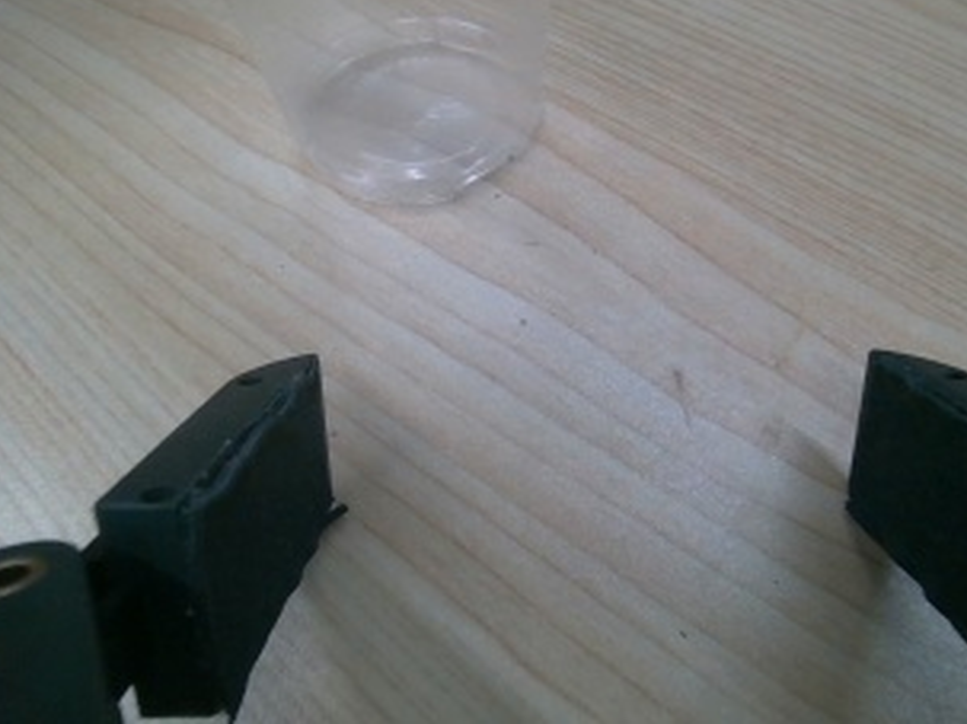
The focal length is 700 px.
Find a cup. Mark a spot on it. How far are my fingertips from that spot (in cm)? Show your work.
Where the fingertips would meet: at (583, 381), depth ≈ 11.2 cm
Cup: at (397, 43), depth ≈ 11.5 cm
Ahead = object depth − fingertip depth = 11.5 − 11.2 = 0.3 cm
Right of the fingertips ≈ -3.1 cm
Down from the fingertips ≈ -5.6 cm
Distance = √(ahead² + right² + down²) = √(0.3² + (-3.1)² + (-5.6)²) = 6.4 cm
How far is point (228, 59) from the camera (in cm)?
15.1
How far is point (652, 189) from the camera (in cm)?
13.2
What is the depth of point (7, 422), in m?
0.109
